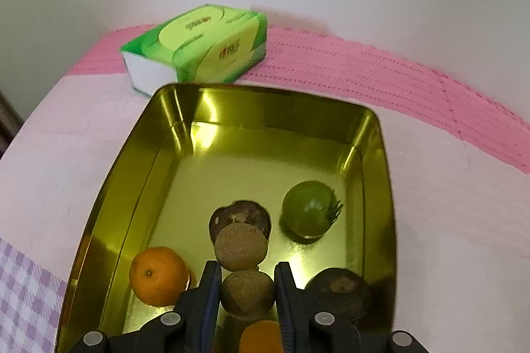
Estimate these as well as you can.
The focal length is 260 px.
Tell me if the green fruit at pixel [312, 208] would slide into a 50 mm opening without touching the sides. Yes.
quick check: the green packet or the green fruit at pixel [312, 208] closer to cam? The closer one is the green fruit.
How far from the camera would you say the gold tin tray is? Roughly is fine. Estimated at 216 mm.
